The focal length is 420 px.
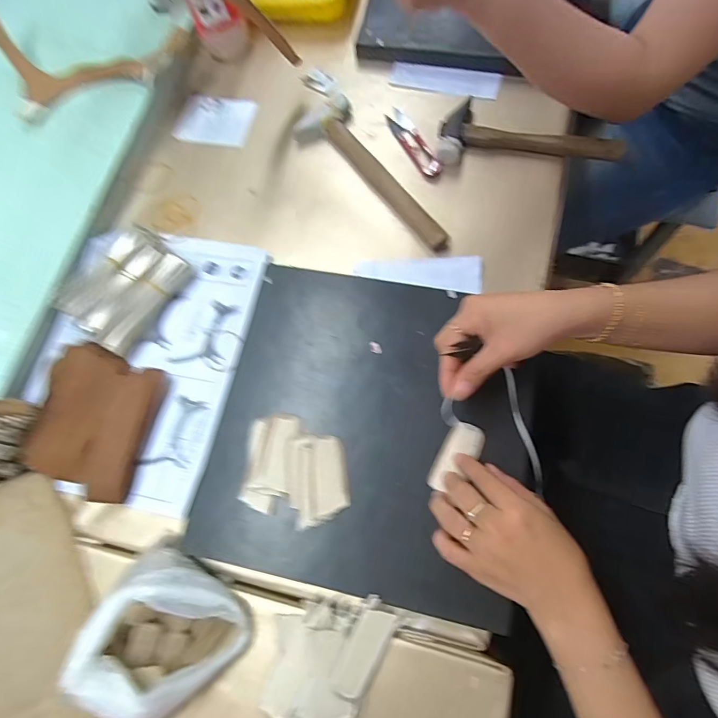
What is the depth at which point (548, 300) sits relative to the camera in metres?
0.317

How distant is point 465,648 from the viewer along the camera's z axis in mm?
357

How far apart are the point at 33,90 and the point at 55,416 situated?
1.433 ft

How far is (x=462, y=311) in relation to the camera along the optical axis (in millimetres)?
340

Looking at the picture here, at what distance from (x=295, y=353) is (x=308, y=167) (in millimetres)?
256

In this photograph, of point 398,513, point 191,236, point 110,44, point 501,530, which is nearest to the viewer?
point 501,530

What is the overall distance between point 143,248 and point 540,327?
43.4 cm

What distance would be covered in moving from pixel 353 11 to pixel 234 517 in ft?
2.351

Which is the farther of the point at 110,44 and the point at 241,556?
the point at 110,44

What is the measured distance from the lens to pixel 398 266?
1.531 feet

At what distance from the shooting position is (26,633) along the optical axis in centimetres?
40.9

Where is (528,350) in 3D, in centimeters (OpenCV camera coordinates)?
(13.8, -0.7, 32.5)

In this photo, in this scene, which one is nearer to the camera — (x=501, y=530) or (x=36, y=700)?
(x=501, y=530)

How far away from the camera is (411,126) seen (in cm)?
52.6

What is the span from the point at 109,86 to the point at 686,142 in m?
0.782

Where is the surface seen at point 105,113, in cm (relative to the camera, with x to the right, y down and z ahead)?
(-31.8, -31.4, 57.3)

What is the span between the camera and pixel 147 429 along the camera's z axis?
18.53 inches

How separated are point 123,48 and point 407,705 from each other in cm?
87.4

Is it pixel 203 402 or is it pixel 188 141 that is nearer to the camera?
pixel 203 402

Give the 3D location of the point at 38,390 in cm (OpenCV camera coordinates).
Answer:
(-32.6, 3.2, 47.4)

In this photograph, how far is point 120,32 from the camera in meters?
0.637

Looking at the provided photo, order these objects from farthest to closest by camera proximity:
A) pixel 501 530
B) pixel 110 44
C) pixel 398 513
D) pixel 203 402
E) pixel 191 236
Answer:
pixel 110 44 → pixel 191 236 → pixel 203 402 → pixel 398 513 → pixel 501 530

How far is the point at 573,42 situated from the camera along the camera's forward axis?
0.376 meters
